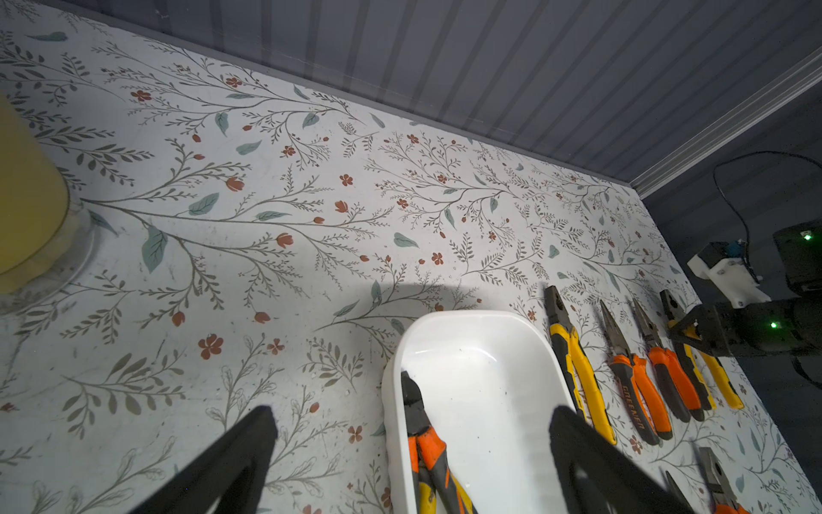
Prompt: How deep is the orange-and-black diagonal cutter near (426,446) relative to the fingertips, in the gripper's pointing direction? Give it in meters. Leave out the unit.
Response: 0.071

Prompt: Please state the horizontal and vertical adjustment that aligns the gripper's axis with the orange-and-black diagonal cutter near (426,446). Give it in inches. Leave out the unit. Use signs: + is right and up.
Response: [0.5, -5.1]

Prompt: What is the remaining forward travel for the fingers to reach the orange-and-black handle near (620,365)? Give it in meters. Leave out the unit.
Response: 0.212

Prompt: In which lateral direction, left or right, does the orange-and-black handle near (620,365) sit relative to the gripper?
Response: right

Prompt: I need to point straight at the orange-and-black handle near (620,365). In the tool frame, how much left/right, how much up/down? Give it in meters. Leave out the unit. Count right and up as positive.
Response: [0.273, -0.198]

